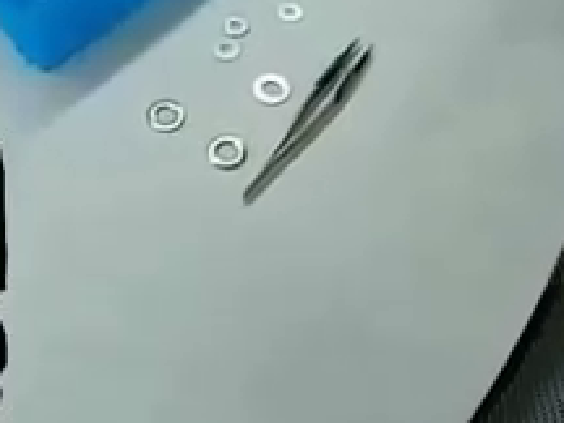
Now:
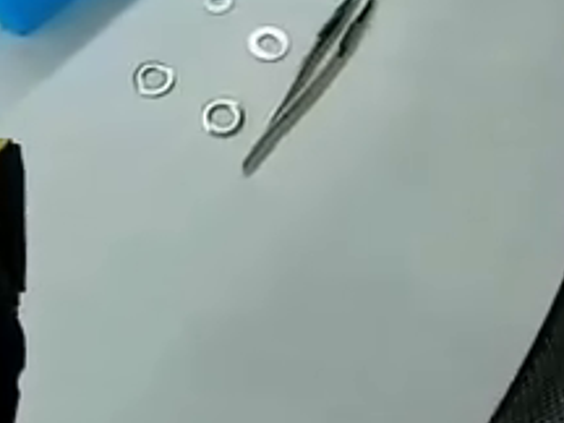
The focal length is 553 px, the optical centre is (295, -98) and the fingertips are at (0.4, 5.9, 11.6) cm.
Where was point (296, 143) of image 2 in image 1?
[294, 179]
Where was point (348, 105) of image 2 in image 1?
[345, 147]
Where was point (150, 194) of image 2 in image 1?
[157, 218]
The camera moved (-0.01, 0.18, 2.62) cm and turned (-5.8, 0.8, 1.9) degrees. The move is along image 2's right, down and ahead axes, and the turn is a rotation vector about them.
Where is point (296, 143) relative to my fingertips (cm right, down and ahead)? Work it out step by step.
In image 1: (294, 179)
Lens distortion: too large to triangulate
Depth by eye ~ 22.6 cm
Right of the camera ~ 0.1 cm
Down from the camera ~ 10.6 cm
Offset = (right, down, depth) - fingertips = (0.1, 10.6, 22.6) - (0.4, 5.9, 11.6) = (-0.3, 4.7, 11.0) cm
If I closed now, would that point be between the fingertips? no
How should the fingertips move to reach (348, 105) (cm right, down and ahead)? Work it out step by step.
In image 1: (345, 147)
Lens distortion: too large to triangulate
Depth by eye ~ 24.3 cm
Right of the camera ~ 2.5 cm
Down from the camera ~ 9.4 cm
Offset = (right, down, depth) - fingertips = (2.5, 9.4, 24.3) - (0.4, 5.9, 11.6) = (2.1, 3.5, 12.7) cm
If I closed now, would that point be between the fingertips? no
